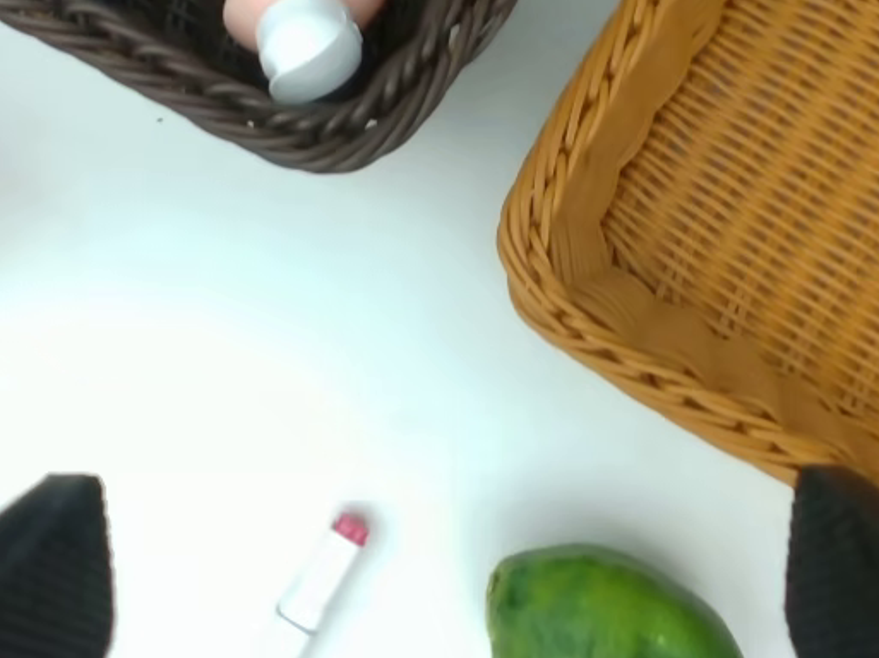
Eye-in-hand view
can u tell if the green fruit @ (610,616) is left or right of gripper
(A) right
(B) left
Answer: (A) right
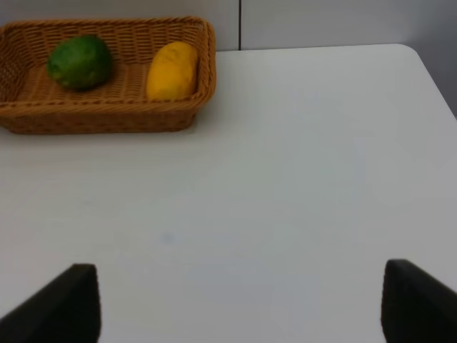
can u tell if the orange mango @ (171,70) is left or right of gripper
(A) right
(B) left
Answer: (B) left
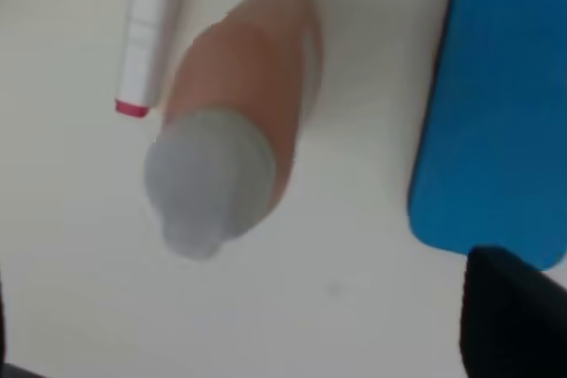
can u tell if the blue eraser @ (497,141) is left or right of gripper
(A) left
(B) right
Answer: (B) right
